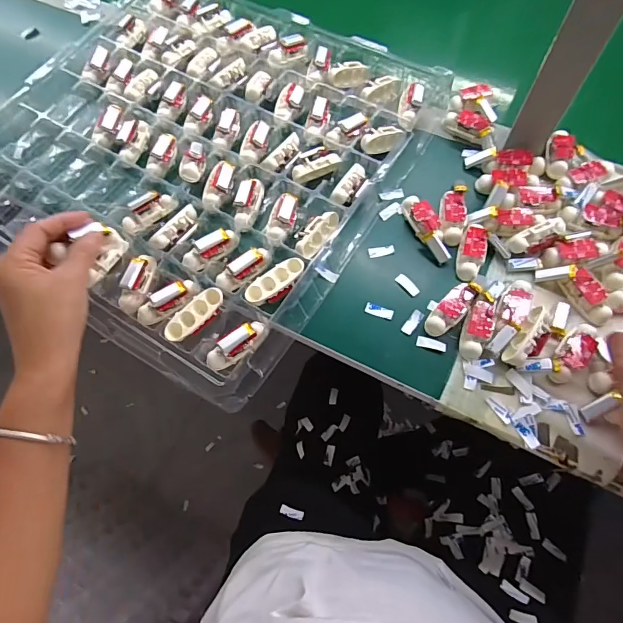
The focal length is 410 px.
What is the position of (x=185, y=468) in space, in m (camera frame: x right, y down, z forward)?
(-0.327, 0.409, 1.069)

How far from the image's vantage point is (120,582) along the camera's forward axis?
0.733m

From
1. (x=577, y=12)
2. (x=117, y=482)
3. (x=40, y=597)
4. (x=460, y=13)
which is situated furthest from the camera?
(x=460, y=13)

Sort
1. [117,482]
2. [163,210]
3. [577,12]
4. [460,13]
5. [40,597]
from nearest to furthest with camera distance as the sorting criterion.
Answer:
[40,597]
[577,12]
[163,210]
[117,482]
[460,13]

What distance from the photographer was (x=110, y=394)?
1.133m

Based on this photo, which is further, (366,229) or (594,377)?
(366,229)

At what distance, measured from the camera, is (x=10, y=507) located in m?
0.282

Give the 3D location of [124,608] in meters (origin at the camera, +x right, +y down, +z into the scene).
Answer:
(-0.307, 0.487, 0.671)

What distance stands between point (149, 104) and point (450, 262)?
1.363ft

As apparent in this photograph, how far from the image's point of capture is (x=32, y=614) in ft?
0.955

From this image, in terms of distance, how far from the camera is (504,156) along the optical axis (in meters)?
0.460

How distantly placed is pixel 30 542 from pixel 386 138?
49.3 centimetres

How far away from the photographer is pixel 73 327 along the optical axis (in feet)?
1.078

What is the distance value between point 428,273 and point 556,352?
0.139 m

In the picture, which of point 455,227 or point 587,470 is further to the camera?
point 455,227

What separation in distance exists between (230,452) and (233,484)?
78 mm

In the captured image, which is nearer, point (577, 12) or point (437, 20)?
point (577, 12)

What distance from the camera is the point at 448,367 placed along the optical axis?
392 millimetres

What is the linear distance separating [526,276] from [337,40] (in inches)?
15.09

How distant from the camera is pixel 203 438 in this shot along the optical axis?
43.12 inches

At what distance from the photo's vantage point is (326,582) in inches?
14.73

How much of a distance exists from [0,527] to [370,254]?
38.0cm

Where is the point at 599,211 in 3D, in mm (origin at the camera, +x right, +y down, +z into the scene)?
(294, -103, 426)
